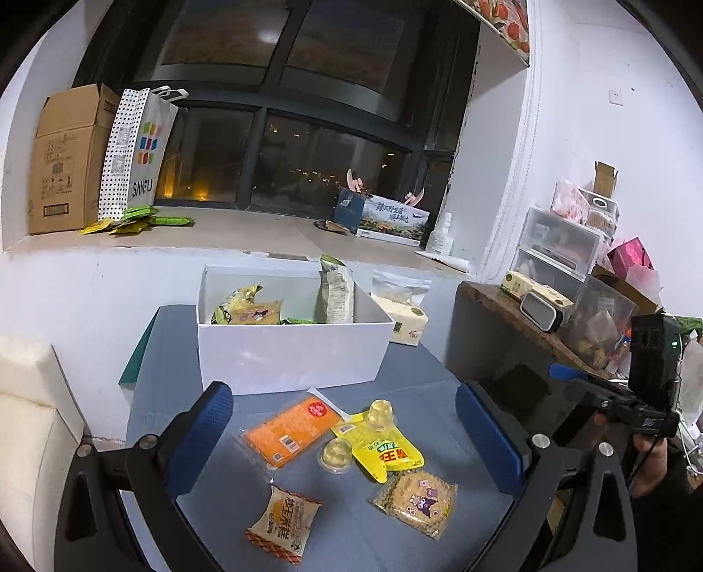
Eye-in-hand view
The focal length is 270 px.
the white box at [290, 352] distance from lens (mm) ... 352
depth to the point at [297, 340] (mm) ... 347
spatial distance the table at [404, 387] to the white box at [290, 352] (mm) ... 227
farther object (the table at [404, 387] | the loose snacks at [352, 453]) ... table
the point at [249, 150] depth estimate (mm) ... 864
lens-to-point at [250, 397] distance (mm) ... 356
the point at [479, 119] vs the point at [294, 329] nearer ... point at [294, 329]
